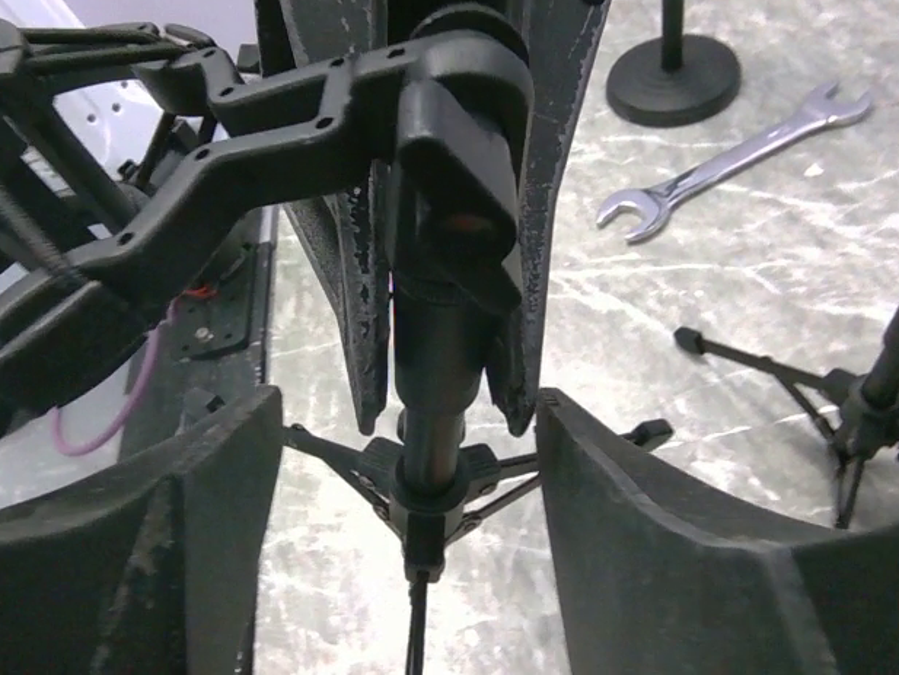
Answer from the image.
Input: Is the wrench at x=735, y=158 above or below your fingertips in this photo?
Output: The wrench at x=735, y=158 appears above the fingertips in the photo.
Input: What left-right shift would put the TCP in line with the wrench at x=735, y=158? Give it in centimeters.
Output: Roughly 23.6 centimeters to the right for the wrench at x=735, y=158.
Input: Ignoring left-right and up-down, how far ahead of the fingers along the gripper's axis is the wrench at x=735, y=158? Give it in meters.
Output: 0.324 meters in the pointing direction.
